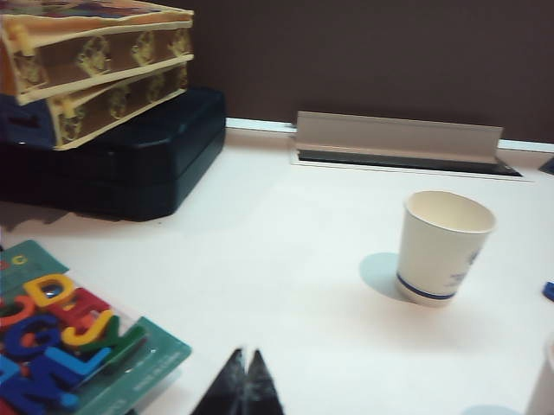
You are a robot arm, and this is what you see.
From the viewpoint of this shot, is the blue logo @ <473, 258> under 20cm away?

nope

Is the camera more than 10cm away from point <12, 41>?

yep

How far back from the lens is point <283, 322>, in centimetres? Roughly is fine. Leave out the unit.

31

How far back from the lens is point <73, 264>, in centimetres? Roughly is fine. Leave out the unit.

35

Point <290, 164> is how far from the camera, in centimetres? Roughly is fine. Leave out the unit.

60

From the blue logo @ <473, 258>, how far is point <73, 264>, in centimetres? Roughly is fine. Leave out the unit.

34

